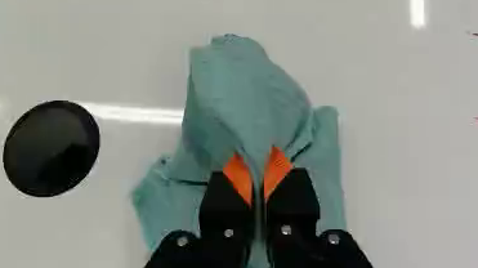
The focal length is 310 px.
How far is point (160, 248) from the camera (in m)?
0.120
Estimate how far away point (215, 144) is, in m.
0.182
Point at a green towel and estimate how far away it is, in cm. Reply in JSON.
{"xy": [246, 94], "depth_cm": 18.5}
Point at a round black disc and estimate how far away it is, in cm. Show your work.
Position in the image: (52, 148)
Edge pixels: (3, 149), (98, 149)
Size in the image = 98 - 3 = 95 px
Real size ~ 8.9 cm
Depth = focal length * real size / size in the image = 310 * 8.9 / 95 = 29.0 cm
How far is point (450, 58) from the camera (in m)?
0.304
